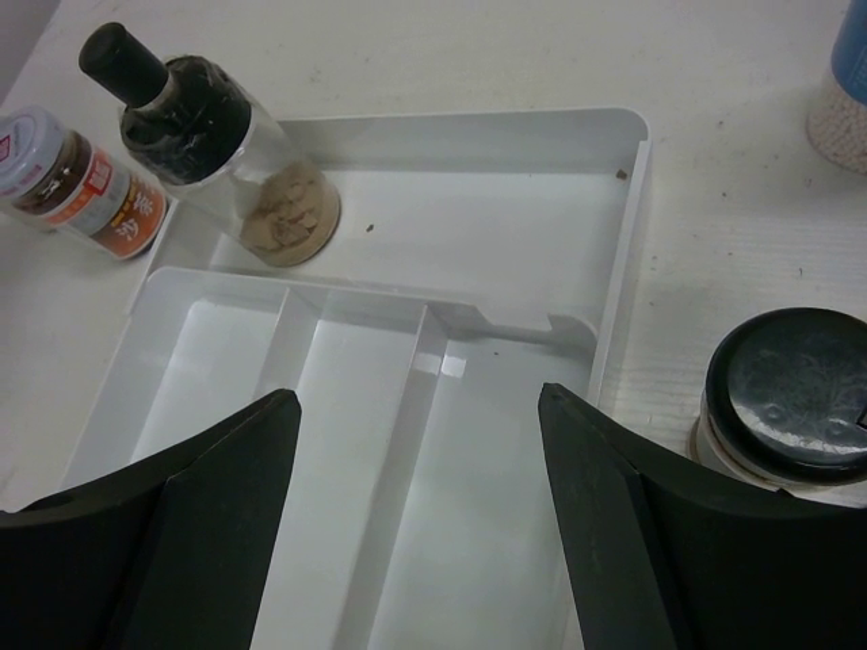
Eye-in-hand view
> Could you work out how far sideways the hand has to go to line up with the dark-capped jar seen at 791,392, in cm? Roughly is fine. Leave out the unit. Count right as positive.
8
